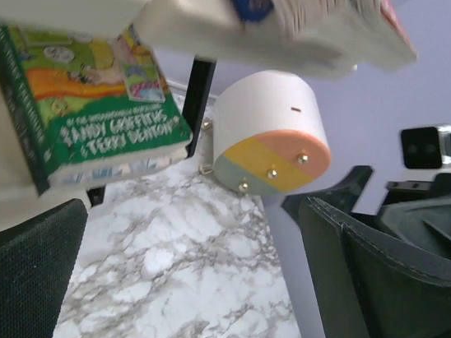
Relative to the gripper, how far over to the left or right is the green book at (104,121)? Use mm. left: 72
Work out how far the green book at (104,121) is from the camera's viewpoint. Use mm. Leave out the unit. 274
